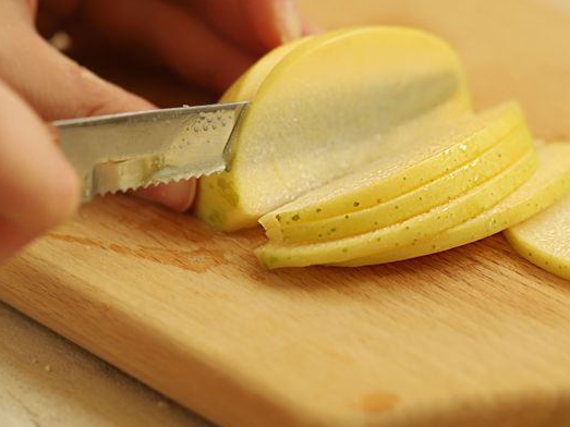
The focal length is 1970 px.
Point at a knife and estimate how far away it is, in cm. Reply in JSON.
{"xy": [149, 146], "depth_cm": 37.2}
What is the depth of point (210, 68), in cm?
44.3
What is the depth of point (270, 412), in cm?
34.6
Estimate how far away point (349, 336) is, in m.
0.362
